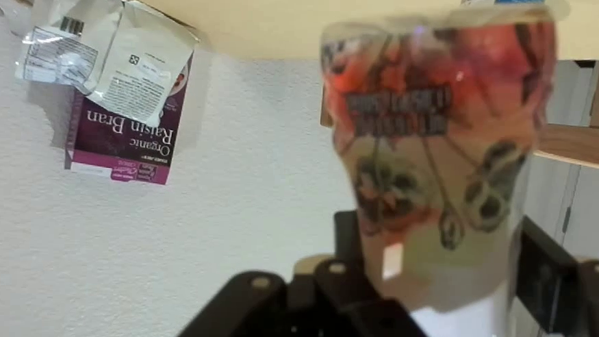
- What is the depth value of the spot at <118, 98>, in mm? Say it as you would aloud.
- nine hundred fifty-five millimetres
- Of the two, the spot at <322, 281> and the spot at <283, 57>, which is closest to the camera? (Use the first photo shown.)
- the spot at <322, 281>
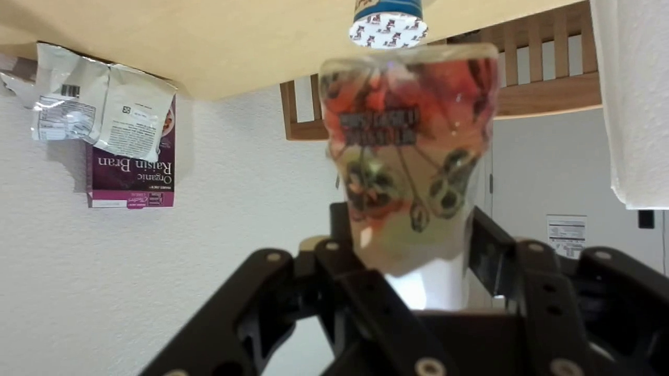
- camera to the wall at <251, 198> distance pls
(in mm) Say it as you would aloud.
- one thousand three hundred six millimetres
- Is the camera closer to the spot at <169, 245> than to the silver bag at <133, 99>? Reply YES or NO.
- NO
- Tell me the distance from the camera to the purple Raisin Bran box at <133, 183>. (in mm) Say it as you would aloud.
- nine hundred fifty-eight millimetres
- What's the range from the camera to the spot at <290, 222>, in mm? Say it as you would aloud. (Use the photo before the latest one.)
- one thousand four hundred forty millimetres
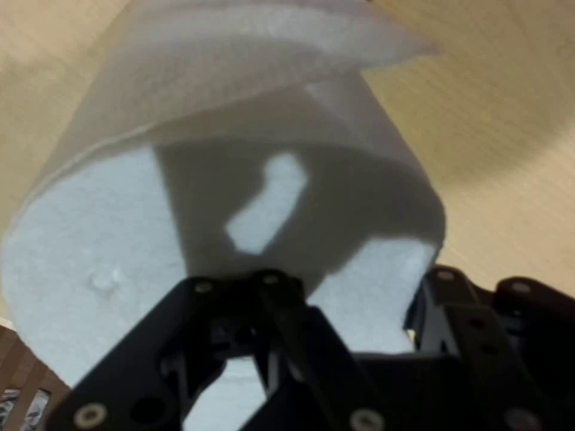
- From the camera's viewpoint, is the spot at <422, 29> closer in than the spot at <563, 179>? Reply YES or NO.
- YES
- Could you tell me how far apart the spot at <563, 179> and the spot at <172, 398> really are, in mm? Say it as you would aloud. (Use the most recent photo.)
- four hundred ninety-five millimetres
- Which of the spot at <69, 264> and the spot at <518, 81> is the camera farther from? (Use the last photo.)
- the spot at <518, 81>
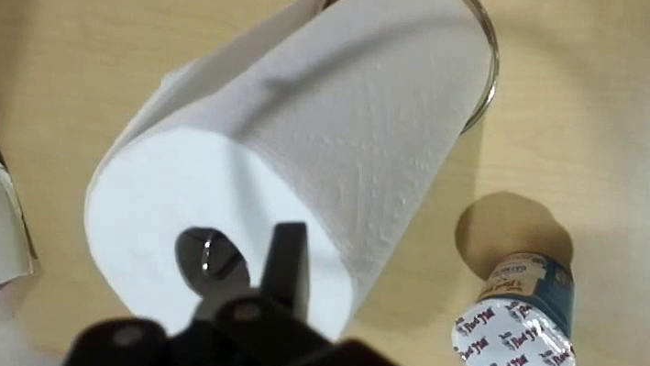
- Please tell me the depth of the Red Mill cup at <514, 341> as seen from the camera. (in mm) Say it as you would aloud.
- five hundred sixteen millimetres
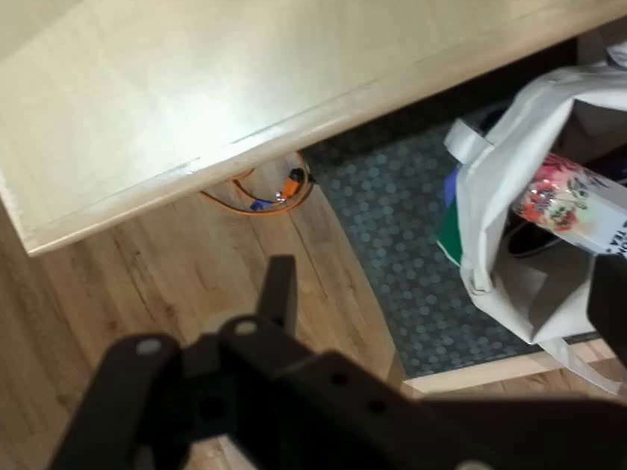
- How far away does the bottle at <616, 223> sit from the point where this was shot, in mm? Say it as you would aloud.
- four hundred sixty millimetres
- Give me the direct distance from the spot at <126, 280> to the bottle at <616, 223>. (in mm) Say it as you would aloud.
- one thousand three hundred thirty-eight millimetres
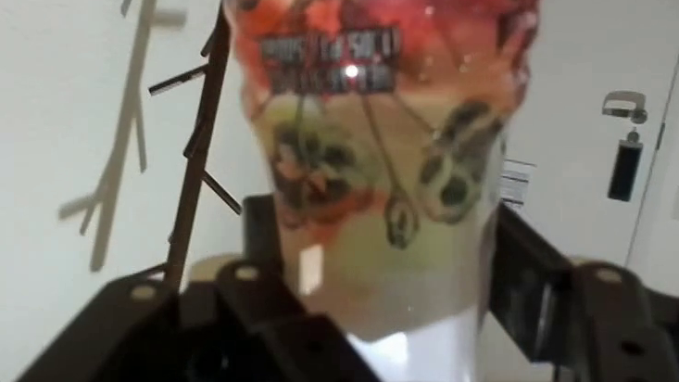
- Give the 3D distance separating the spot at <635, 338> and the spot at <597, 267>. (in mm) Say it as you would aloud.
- twenty-nine millimetres
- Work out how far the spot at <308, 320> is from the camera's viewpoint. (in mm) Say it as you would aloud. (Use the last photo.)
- one hundred four millimetres
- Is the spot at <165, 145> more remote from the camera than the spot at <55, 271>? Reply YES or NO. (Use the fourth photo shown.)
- NO
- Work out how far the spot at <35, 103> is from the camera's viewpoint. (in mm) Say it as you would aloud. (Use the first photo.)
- nine hundred eighty-one millimetres
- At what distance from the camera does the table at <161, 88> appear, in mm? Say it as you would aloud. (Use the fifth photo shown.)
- four hundred sixty-eight millimetres
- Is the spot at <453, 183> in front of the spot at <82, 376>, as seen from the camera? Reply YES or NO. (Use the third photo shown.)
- NO
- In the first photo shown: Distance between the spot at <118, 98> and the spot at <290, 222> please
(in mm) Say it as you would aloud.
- six hundred thirty-seven millimetres
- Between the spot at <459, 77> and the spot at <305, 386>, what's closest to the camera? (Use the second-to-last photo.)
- the spot at <305, 386>
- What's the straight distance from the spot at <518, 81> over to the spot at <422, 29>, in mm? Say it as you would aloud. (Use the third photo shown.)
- one hundred five millimetres
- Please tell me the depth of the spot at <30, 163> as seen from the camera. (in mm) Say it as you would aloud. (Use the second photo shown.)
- eight hundred fifty-five millimetres
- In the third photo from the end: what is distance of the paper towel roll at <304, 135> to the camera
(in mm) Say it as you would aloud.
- two hundred ninety-seven millimetres
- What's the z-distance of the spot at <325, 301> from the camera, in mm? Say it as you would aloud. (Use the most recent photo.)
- one hundred thirty-four millimetres
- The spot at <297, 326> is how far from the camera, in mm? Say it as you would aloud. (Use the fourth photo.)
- one hundred twelve millimetres
